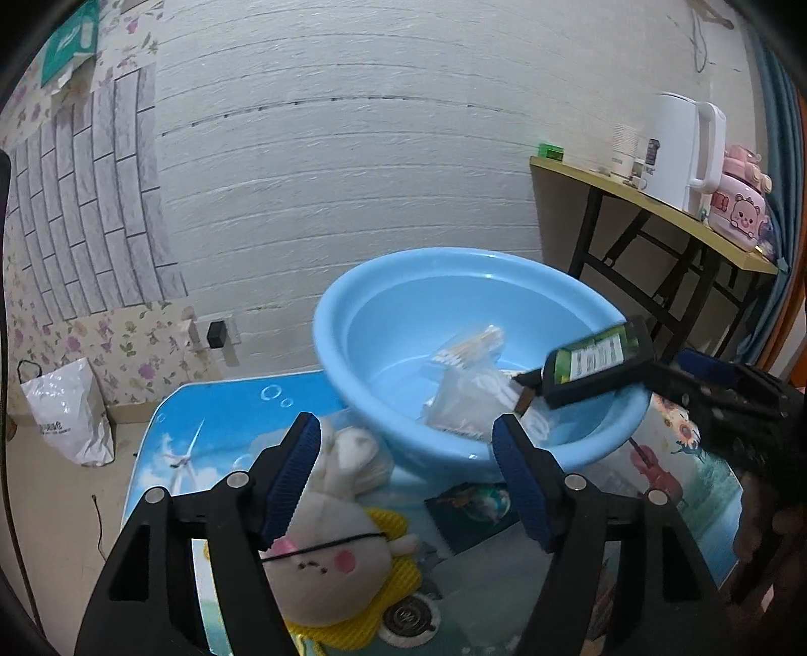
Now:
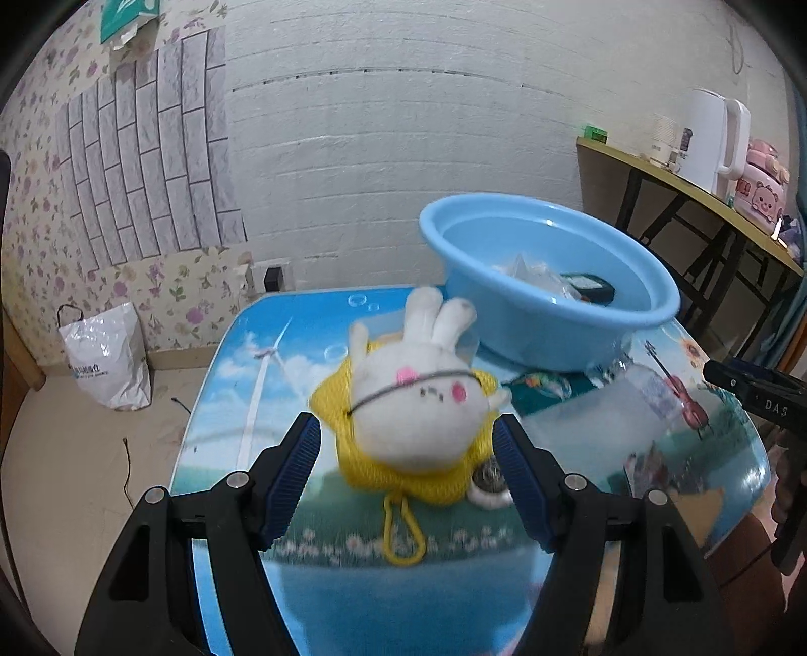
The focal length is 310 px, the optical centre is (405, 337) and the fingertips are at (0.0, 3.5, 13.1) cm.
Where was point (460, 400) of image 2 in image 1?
[348, 570]
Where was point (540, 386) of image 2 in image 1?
[470, 506]
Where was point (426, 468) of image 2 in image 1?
[326, 622]
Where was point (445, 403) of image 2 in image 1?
[329, 575]
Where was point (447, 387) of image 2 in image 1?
[330, 559]
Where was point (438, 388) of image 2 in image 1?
[318, 562]
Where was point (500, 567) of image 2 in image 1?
out of view
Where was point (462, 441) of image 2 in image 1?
[361, 600]
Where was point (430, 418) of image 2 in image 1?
[314, 590]
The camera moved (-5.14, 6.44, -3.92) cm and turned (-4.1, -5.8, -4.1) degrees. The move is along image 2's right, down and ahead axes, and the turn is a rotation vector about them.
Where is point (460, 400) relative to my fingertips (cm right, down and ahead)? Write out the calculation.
In image 1: (348, 570)
Lens distortion: too large to triangulate
Depth by eye ≈ 16.1 cm
Right of the camera = (x − centre x) × depth ÷ focal length = (460 − 405) × 16.1 ÷ 310 = 2.9 cm
Down from the camera = (y − centre y) × depth ÷ focal length = (400 − 337) × 16.1 ÷ 310 = 3.3 cm
Offset = (right, down, depth) − fingertips = (2.9, 3.3, 16.1) − (0.0, 3.5, 13.1) = (2.9, -0.2, 3.0) cm
Between the fingers? no
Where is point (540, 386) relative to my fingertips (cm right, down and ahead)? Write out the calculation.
In image 1: (470, 506)
Lens distortion: too large to triangulate
Depth by eye ≈ 22.3 cm
Right of the camera ≈ 10.5 cm
Down from the camera ≈ 3.8 cm
Offset = (right, down, depth) − fingertips = (10.5, 3.8, 22.3) − (0.0, 3.5, 13.1) = (10.5, 0.3, 9.2) cm
Between the fingers? no
